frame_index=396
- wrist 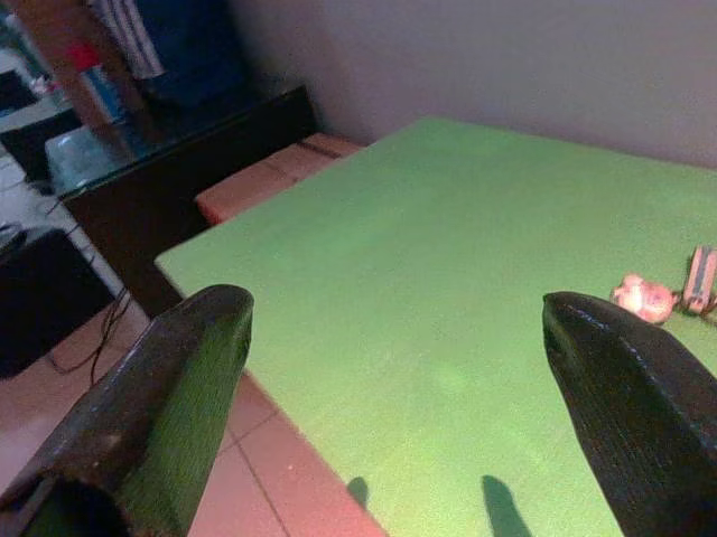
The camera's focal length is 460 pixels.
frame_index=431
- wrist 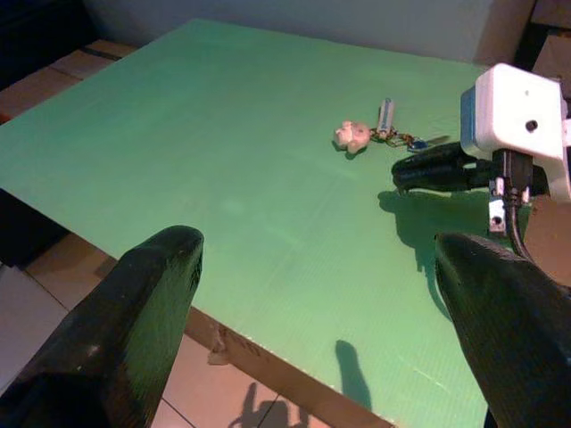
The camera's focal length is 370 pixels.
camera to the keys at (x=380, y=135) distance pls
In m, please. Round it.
0.37
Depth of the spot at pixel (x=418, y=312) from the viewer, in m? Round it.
0.26
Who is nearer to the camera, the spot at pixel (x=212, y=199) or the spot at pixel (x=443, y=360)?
spot at pixel (x=443, y=360)
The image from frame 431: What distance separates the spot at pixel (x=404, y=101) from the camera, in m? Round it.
0.42
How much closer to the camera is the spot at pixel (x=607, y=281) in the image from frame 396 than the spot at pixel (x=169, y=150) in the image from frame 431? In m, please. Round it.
0.06
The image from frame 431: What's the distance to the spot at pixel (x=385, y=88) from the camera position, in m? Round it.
0.44
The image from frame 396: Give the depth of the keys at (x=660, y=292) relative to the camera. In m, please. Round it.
0.29
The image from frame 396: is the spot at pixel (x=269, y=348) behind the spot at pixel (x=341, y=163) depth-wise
No
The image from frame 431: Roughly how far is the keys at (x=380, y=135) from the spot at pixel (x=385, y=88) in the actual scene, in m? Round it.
0.10
